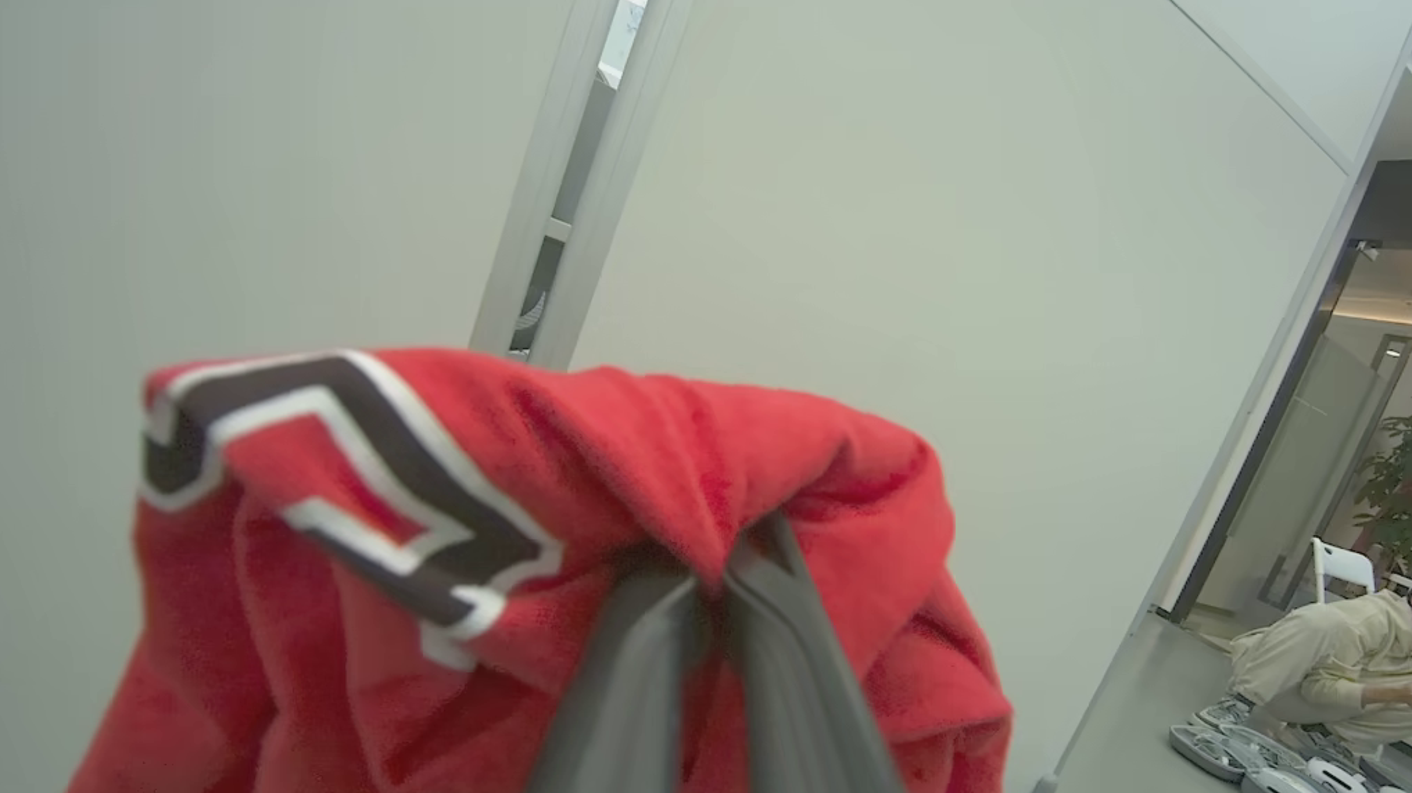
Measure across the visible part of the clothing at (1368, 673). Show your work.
True span ≈ 43.5 cm
Edges: (1356, 599), (1381, 744)
Span in pixels = √((1381 - 1356)² + (744 - 599)²) = 147 px
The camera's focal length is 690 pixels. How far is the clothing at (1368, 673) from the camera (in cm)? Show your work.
Distance from the camera = focal length · true span / span in pixels = 690 · 43.5 / 147 = 204.2 cm
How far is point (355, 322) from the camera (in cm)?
56.2
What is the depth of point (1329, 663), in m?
2.00
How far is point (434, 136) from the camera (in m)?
0.53
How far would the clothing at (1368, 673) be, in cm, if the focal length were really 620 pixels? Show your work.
Distance from the camera = focal length · true span / span in pixels = 620 · 43.5 / 147 = 183.5 cm
